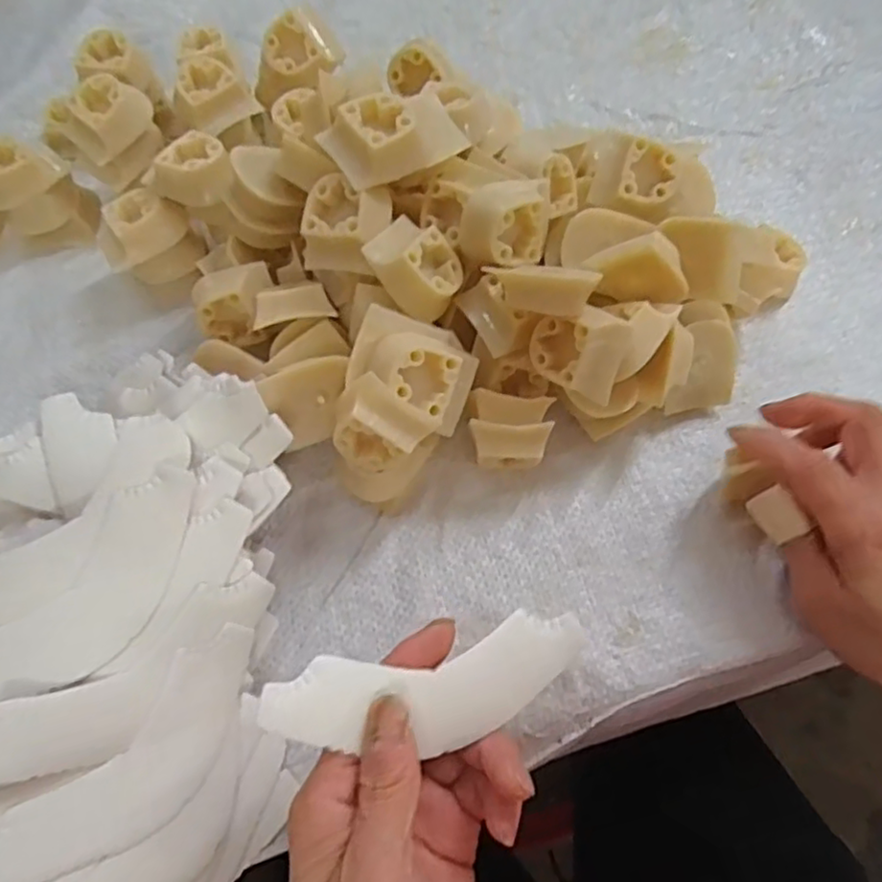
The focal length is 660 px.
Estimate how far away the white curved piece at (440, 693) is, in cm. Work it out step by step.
Endpoints: (257, 724), (583, 649)
Actual span ≈ 12.0 cm
Apparent span = √((583 − 257)² + (724 − 649)²) = 335 px
Distance = focal length × actual span / apparent span = 660 × 12.0 / 335 = 23.6 cm
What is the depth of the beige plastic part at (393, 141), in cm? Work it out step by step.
Endpoints: (331, 157), (447, 111)
Actual span ≈ 5.7 cm
Apparent span = √((447 − 331)² + (157 − 111)²) = 125 px
Distance = focal length × actual span / apparent span = 660 × 5.7 / 125 = 30.1 cm
